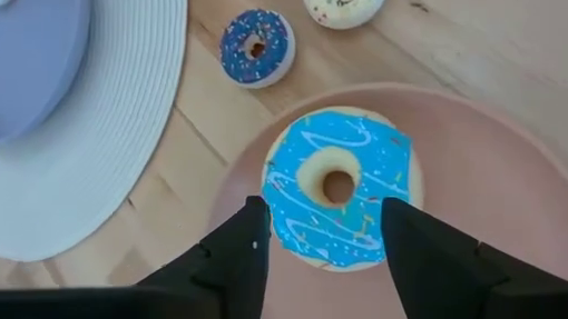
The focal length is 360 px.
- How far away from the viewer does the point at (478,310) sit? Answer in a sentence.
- In camera coordinates, the point at (478,310) has a depth of 6.1 centimetres.
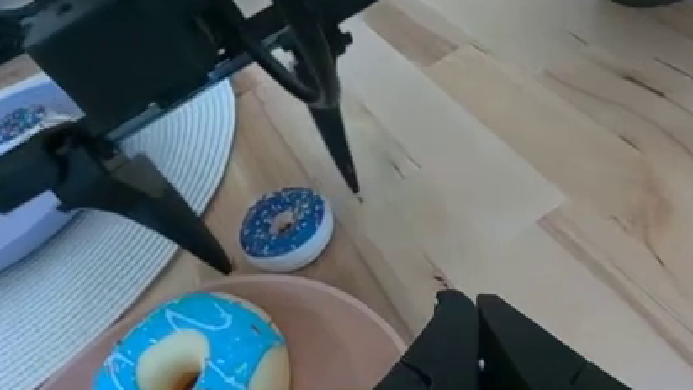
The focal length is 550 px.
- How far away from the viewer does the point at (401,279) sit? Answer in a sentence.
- In camera coordinates, the point at (401,279) has a depth of 24.9 centimetres.
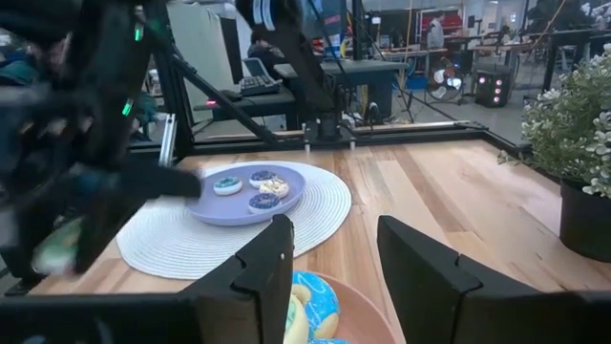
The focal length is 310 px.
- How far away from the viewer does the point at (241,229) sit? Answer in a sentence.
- In camera coordinates, the point at (241,229) has a depth of 43.2 centimetres.
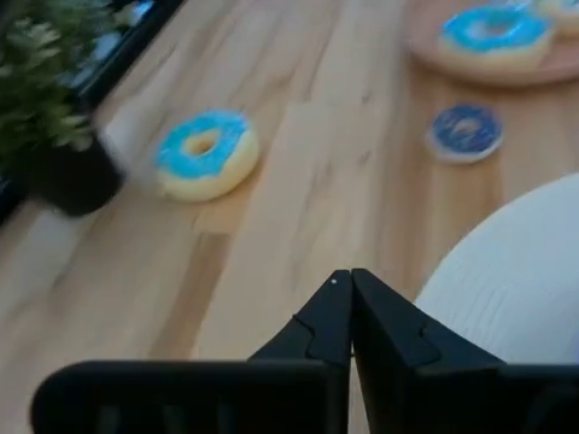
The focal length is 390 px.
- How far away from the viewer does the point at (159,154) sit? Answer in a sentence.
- In camera coordinates, the point at (159,154) has a depth of 30.5 centimetres.
